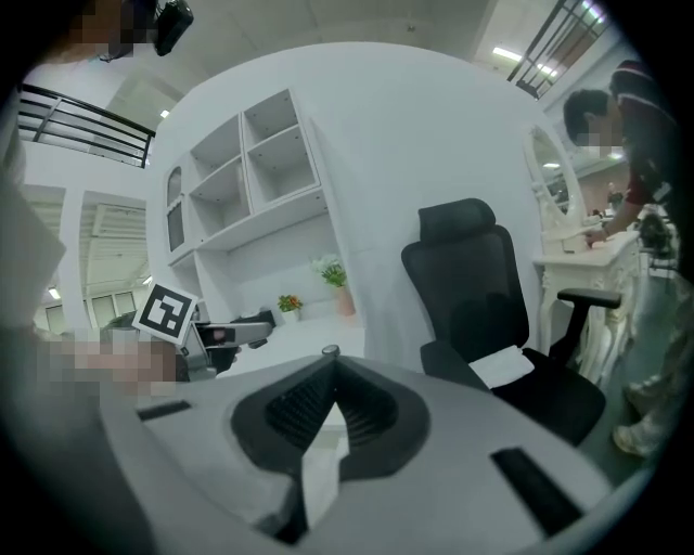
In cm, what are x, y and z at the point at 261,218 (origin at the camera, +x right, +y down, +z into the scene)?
(-31.3, -24.1, 61.9)

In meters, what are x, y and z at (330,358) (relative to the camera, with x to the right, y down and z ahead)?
(-0.005, 0.053, 0.100)

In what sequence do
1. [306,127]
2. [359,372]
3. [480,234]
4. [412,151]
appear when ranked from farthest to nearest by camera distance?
[412,151]
[480,234]
[306,127]
[359,372]

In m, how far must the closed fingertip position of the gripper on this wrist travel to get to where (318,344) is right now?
0.442

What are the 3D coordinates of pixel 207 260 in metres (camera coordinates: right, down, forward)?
(-0.681, -0.085, 0.724)

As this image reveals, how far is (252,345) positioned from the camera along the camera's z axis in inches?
23.47

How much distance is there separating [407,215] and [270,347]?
2.702 ft

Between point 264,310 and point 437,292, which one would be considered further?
point 264,310

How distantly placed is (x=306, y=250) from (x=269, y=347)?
47.9 cm

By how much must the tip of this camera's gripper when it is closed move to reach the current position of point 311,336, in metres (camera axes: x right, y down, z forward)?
(-0.091, 0.170, 0.481)

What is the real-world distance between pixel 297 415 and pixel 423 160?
994mm

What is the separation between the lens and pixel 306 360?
9.7 cm

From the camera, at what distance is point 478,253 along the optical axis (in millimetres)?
563

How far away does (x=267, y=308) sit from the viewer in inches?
34.48

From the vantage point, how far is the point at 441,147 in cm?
63.9

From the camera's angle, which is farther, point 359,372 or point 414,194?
point 414,194

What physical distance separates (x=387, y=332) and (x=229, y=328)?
742mm

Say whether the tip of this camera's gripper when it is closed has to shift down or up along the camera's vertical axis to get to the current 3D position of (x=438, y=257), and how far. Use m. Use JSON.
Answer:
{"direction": "up", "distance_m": 0.133}

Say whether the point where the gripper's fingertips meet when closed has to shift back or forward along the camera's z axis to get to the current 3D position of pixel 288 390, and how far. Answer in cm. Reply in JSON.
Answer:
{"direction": "back", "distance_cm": 4.3}

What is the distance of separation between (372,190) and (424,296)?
0.542 meters

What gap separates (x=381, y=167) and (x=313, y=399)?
0.905 m

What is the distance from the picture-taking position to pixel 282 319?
0.864 m

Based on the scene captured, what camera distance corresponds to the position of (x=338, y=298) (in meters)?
0.697

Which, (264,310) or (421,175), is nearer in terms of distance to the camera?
(421,175)

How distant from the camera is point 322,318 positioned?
2.539ft

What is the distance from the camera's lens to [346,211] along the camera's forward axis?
76.1 centimetres

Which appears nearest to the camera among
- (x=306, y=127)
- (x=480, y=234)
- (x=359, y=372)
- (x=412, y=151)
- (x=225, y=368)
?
(x=359, y=372)
